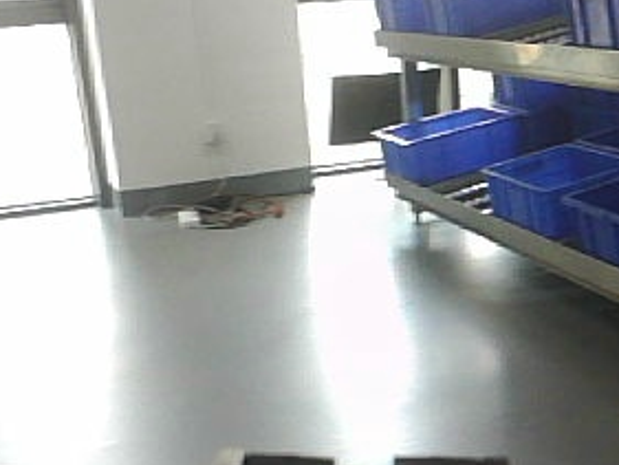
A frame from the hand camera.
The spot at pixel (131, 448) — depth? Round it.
2.42 m
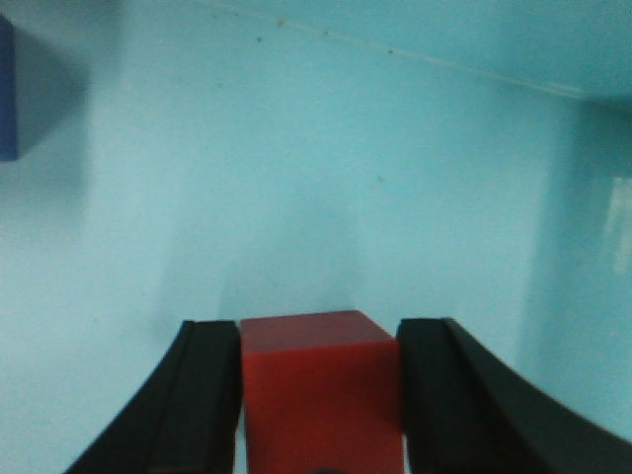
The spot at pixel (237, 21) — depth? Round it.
0.14 m
